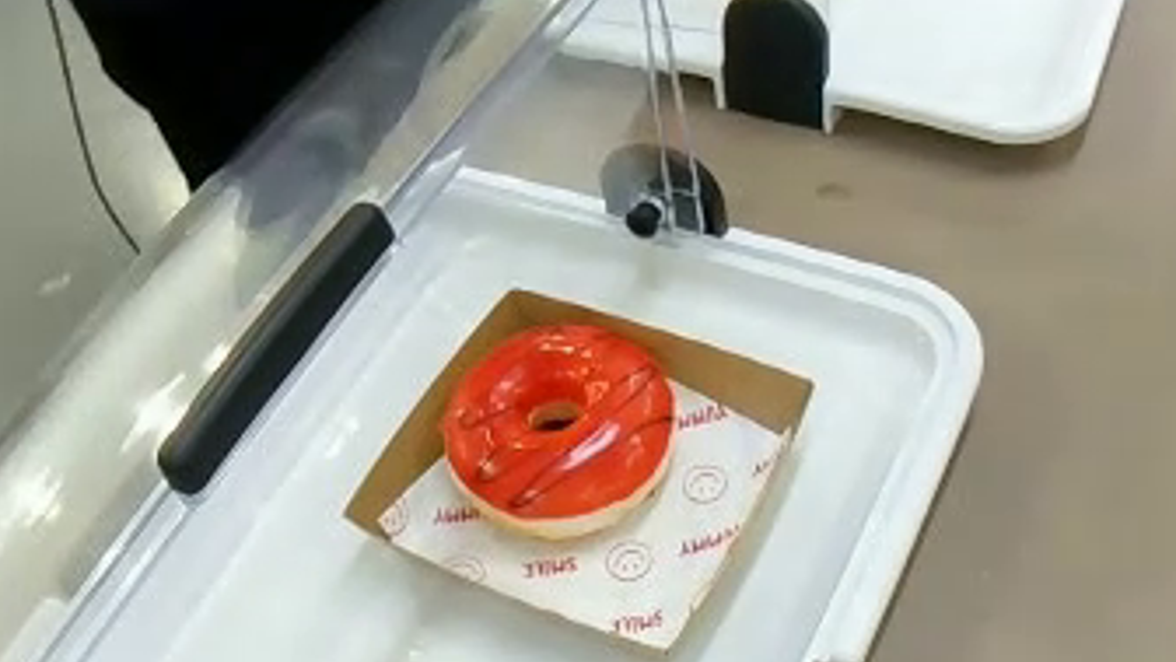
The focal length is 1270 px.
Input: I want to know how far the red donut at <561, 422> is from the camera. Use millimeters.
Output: 495 millimeters.
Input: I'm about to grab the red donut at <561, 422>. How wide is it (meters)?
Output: 0.091 meters.
